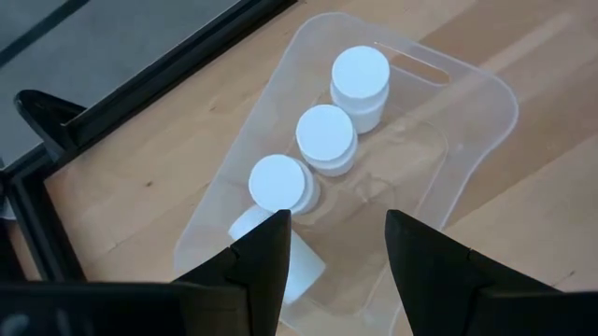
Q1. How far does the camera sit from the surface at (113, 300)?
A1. Approximately 0.036 metres.

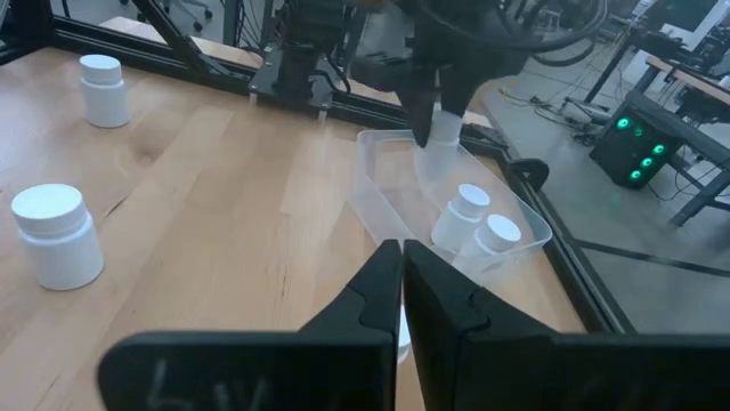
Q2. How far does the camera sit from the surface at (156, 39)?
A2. Approximately 0.597 metres.

